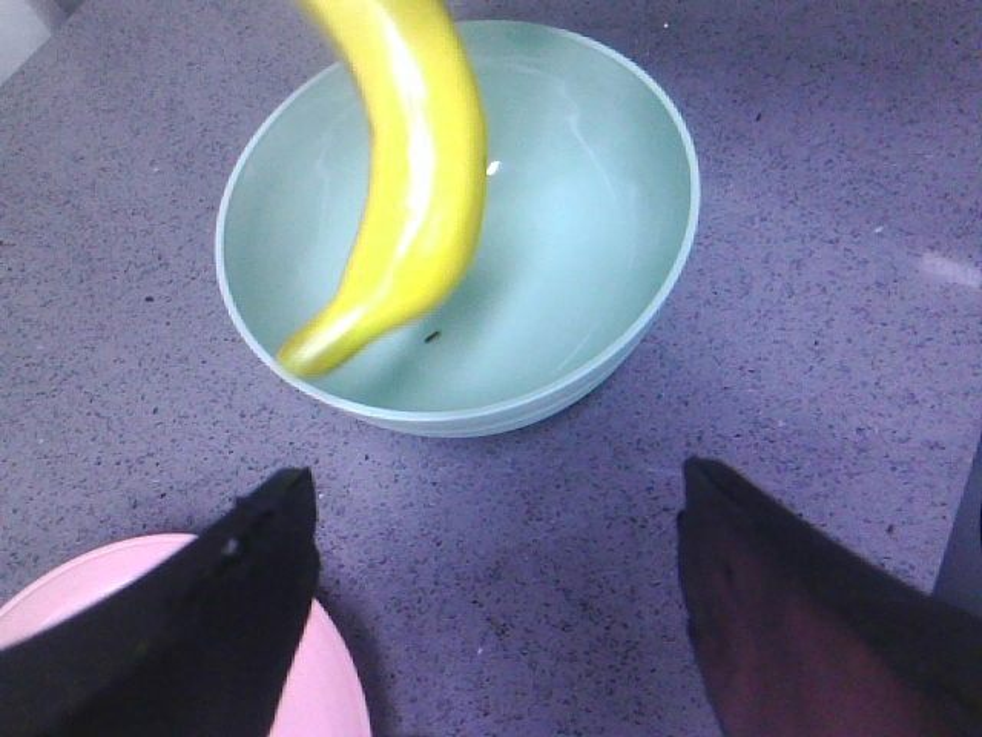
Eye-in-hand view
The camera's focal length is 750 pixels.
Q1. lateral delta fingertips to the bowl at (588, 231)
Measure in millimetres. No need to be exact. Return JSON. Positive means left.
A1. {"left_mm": -51}

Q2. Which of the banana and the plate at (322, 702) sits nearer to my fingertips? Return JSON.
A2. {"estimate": "banana"}

